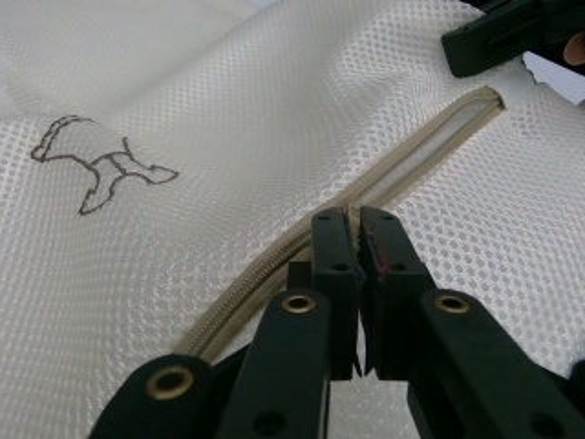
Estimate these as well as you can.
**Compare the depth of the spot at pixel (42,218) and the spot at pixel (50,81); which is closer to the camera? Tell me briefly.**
I'd say the spot at pixel (42,218).

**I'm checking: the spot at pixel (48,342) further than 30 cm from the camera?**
No

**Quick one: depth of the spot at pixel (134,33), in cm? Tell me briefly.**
Its depth is about 30.3 cm.

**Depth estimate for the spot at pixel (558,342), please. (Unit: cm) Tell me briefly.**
It's 13.0 cm away.

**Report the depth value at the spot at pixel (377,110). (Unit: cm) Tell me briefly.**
About 17.9 cm.

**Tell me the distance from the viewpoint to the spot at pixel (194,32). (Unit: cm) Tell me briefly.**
31.6 cm, roughly.

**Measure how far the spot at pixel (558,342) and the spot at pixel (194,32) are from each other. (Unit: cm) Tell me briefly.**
Somewhere around 31.4 cm.

